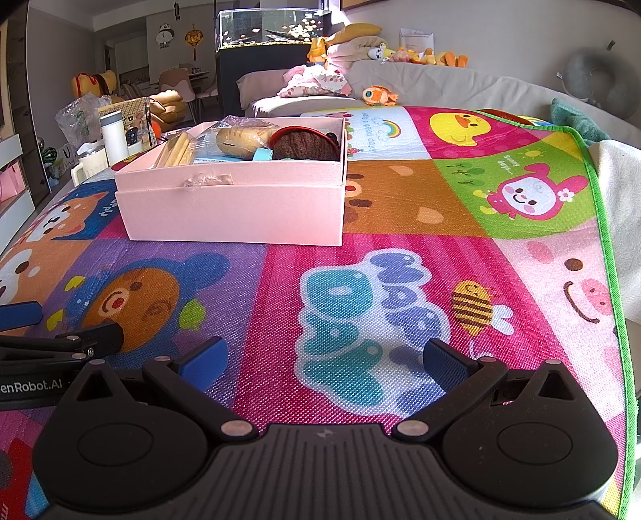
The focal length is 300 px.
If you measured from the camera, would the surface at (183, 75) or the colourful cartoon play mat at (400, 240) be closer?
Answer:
The colourful cartoon play mat at (400, 240).
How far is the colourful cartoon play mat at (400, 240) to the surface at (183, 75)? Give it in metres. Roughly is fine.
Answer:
3.94 m.
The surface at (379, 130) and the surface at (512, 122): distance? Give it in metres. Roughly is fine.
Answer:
0.25 m.
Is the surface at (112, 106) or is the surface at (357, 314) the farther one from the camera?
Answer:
The surface at (112, 106).
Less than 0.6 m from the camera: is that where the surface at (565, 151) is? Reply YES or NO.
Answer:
YES.
